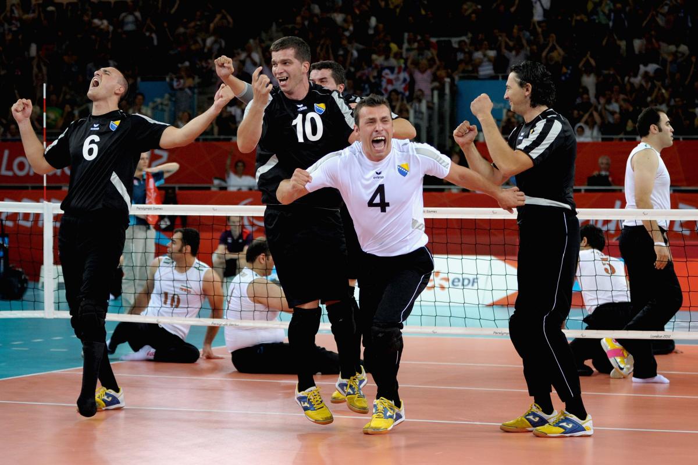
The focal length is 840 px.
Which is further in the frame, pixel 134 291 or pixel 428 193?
pixel 428 193

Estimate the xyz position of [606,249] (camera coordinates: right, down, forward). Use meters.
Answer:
(4.15, 0.28, 13.45)

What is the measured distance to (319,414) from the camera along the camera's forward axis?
5.41 m

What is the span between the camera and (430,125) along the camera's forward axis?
677 inches

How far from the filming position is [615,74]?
17500mm

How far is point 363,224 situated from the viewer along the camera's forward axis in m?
5.27

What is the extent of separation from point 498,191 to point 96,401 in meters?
3.18

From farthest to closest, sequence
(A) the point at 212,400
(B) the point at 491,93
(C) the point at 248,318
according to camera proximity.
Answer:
(B) the point at 491,93, (C) the point at 248,318, (A) the point at 212,400

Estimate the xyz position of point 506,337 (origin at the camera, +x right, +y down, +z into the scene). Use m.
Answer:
(1.93, 1.29, 10.24)

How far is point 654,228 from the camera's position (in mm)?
7160

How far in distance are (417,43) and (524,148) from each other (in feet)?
47.3

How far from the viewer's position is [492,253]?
13.6 metres

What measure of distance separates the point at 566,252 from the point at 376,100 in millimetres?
1481

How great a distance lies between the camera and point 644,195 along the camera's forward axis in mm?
7141

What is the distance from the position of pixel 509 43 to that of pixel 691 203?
6067 mm

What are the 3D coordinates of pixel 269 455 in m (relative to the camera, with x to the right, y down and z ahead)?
(-0.45, 1.26, 4.72)

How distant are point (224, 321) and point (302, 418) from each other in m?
2.17

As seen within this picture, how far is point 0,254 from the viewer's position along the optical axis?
15.4 m

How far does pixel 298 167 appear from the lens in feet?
18.1

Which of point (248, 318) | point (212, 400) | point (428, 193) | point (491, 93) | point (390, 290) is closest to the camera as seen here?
point (390, 290)

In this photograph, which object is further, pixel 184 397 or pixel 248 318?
pixel 248 318

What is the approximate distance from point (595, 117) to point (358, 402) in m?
12.6

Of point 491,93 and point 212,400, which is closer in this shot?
point 212,400
